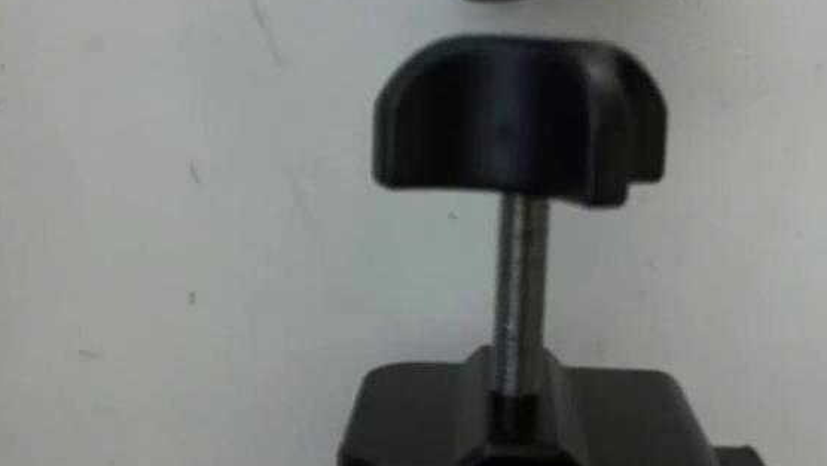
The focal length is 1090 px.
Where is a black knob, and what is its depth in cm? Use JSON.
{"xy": [512, 115], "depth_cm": 13.2}
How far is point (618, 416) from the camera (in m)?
0.16
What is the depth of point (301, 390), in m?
0.19
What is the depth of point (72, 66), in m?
0.17
